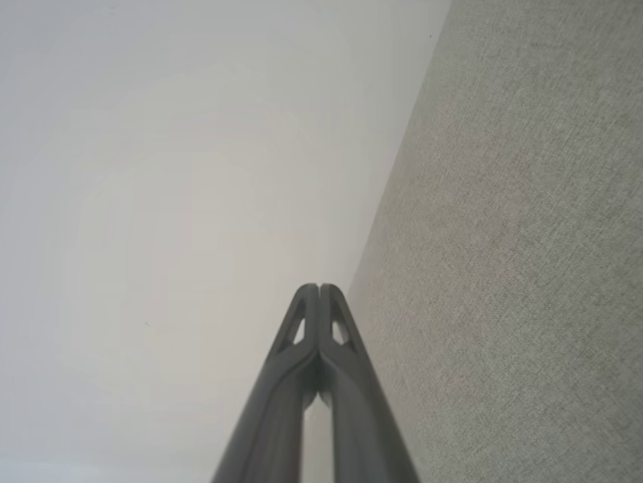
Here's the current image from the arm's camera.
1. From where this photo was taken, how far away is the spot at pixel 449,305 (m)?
0.243 m.
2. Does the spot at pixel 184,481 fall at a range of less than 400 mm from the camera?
No.
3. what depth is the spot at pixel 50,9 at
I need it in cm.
40.9 cm.
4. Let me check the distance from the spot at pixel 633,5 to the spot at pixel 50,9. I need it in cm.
54.1 cm.
